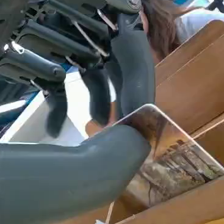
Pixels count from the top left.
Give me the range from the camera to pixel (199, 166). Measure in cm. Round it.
approximately 10cm

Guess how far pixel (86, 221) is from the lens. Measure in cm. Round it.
approximately 19cm

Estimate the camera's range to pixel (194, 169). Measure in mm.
approximately 103mm

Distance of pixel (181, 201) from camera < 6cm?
no

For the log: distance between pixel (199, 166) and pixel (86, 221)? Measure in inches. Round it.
approximately 5in

